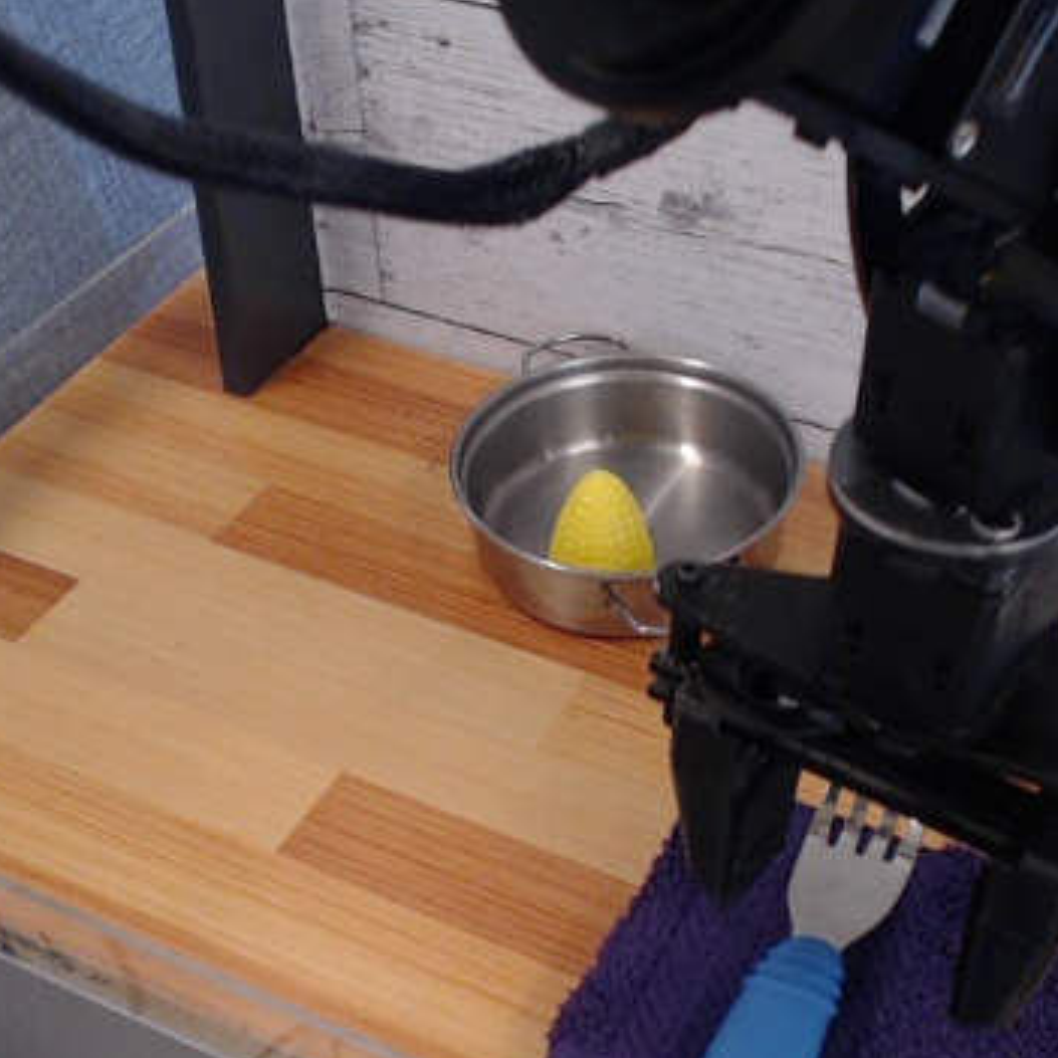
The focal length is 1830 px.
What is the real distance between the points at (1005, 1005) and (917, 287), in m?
0.137
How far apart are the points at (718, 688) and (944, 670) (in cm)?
5.1
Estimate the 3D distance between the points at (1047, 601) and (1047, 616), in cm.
0.5
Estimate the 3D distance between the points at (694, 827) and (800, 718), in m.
0.033
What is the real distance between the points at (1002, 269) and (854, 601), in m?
0.060
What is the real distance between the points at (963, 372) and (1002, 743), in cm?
7.1
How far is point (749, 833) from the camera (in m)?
0.355
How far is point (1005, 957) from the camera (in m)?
0.323
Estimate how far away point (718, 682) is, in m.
0.335
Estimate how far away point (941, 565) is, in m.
0.273
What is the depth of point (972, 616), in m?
0.285
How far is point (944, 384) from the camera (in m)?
0.263
